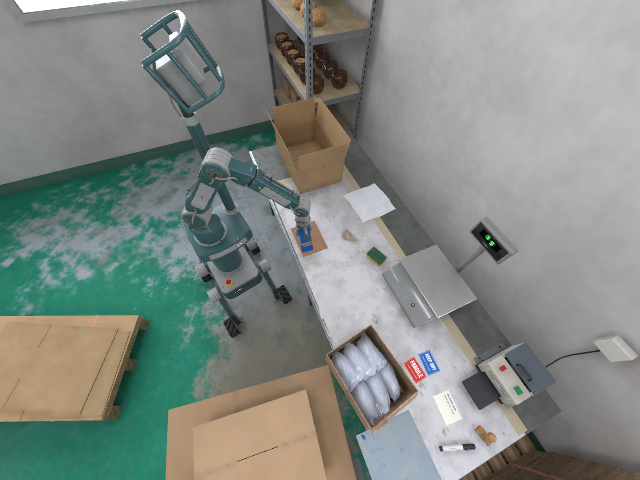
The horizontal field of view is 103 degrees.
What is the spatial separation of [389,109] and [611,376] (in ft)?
5.709

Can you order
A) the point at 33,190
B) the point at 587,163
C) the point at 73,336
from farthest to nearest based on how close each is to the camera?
the point at 33,190 > the point at 73,336 > the point at 587,163

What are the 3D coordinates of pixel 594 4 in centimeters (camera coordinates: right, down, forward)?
(78.5, -67.4, 73.2)

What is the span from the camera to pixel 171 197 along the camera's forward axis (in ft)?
8.288

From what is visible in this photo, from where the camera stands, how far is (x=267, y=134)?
304.3cm

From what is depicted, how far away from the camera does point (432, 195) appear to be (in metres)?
1.627

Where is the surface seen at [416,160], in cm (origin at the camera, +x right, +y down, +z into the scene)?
(62.5, -51.5, 165.6)

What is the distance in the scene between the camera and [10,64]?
1.840 metres

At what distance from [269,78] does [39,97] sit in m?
1.889

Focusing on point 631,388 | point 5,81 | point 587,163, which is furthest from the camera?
point 5,81

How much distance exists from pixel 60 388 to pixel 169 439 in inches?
38.82

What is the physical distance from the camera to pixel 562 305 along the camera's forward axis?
3.611ft

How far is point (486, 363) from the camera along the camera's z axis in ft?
3.488

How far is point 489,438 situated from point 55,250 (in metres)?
3.234

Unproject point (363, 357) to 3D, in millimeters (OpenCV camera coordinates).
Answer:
(177, 478, 1042)

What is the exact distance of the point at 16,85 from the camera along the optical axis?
1.937m

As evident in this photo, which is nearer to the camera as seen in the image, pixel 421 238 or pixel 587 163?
pixel 587 163

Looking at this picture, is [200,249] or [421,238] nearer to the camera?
[200,249]

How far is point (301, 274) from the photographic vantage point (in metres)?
1.352

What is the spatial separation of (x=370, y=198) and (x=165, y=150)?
95.16 inches

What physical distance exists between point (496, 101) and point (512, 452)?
1.857 metres

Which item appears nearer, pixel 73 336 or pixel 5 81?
pixel 73 336

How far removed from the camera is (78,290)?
202.6 cm
